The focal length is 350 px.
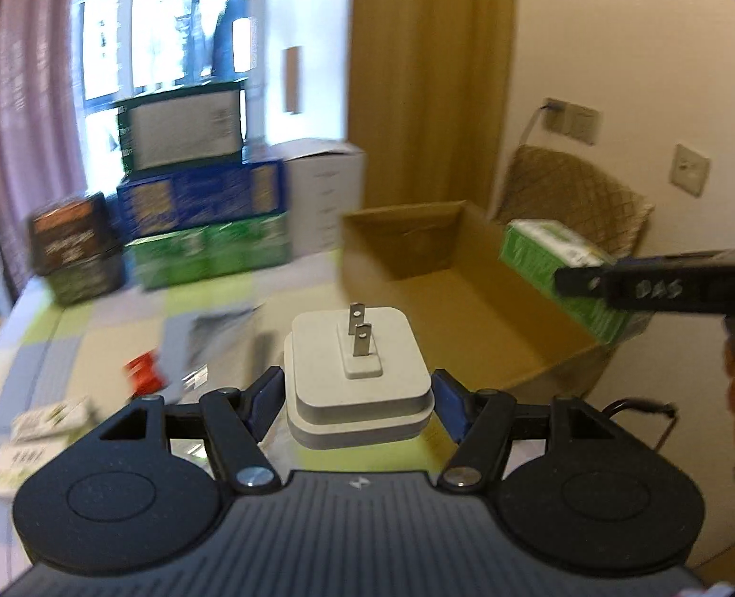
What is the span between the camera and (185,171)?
1.470 feet

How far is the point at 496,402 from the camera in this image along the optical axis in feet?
0.306

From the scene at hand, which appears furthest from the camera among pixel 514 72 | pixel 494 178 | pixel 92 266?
pixel 494 178

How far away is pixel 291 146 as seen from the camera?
585mm

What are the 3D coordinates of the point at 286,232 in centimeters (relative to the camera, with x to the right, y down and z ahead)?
(-13.6, -11.0, 57.7)

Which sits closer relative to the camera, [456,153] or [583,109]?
[583,109]

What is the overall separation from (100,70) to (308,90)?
3.591ft

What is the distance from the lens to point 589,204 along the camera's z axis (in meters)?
0.674

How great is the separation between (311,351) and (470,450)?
8.4cm

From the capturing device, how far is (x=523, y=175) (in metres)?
0.827

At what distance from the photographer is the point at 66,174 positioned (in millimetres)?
1024

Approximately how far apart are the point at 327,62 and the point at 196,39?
1462 mm

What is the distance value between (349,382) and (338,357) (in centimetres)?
1.3

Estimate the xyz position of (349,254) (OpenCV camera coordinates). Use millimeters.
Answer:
(-23, -58, 461)

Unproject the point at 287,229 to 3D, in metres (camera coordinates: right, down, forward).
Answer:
(-0.136, -0.117, 0.585)

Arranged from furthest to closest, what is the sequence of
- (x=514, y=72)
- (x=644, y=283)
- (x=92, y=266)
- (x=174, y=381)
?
(x=514, y=72) > (x=92, y=266) > (x=174, y=381) > (x=644, y=283)

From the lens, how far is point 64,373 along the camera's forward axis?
14.05 inches

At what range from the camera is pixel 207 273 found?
550 mm

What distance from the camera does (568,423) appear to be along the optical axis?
7.7 cm

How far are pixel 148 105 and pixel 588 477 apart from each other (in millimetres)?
556

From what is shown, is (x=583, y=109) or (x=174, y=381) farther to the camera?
(x=583, y=109)

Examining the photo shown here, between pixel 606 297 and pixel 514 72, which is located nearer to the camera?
pixel 606 297

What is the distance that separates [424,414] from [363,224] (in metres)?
0.402
